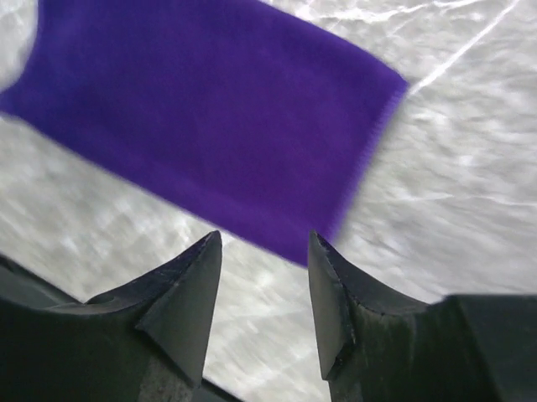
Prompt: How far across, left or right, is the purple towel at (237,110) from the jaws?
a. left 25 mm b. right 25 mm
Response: a

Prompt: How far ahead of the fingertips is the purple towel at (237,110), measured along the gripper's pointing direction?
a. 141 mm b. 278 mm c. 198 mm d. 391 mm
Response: a

